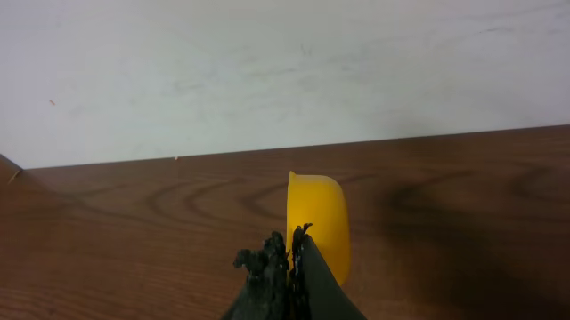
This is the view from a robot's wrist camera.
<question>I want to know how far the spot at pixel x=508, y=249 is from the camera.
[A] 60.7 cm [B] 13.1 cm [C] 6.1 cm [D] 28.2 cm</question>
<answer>[D]</answer>
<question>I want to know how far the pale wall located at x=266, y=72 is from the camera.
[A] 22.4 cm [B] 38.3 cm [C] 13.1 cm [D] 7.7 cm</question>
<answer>[B]</answer>
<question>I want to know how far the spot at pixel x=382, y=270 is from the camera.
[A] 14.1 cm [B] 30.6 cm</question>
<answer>[B]</answer>
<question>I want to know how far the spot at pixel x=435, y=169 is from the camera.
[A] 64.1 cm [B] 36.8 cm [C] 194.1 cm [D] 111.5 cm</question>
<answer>[B]</answer>
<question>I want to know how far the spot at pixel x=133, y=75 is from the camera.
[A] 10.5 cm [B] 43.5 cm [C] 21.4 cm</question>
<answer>[B]</answer>
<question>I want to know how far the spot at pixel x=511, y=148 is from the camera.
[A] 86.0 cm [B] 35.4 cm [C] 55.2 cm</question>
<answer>[B]</answer>
